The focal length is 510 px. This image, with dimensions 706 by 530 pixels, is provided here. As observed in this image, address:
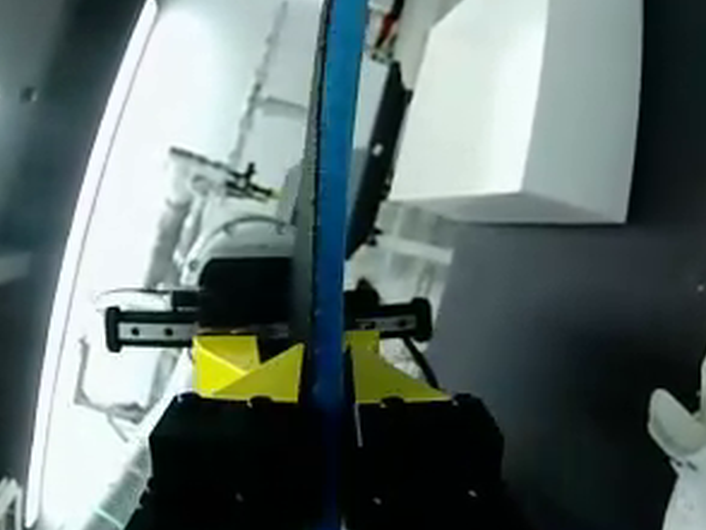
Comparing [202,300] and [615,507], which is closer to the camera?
[202,300]

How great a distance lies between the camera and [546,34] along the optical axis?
42.3 cm

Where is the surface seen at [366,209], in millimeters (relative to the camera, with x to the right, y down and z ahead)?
(43, -179, 1649)

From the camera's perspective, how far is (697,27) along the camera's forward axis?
382 millimetres

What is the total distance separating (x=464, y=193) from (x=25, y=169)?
512.3 centimetres

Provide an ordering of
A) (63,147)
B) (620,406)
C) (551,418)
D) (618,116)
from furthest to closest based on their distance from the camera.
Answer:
(63,147) > (551,418) > (618,116) > (620,406)

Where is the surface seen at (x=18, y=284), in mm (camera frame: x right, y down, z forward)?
(-3412, 350, 4441)

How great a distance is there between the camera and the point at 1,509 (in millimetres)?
3792

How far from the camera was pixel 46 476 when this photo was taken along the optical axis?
14.972 feet

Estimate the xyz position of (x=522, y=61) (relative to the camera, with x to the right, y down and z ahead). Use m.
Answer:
(0.172, -0.197, 0.458)

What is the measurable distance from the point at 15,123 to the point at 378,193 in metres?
4.037

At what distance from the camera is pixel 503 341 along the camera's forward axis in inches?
25.51

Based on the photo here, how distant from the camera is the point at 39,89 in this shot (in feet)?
13.453

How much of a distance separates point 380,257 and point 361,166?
6.859 ft

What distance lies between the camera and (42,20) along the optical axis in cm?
360.5

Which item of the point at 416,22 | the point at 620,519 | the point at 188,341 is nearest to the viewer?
the point at 188,341

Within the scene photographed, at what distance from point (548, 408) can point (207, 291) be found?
0.437 m

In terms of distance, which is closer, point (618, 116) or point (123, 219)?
point (618, 116)

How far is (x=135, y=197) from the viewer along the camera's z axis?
15.266 ft

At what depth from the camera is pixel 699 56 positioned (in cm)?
38.1

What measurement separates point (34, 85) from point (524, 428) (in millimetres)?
5049

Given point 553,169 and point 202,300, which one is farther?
point 553,169

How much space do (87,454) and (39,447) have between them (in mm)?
547
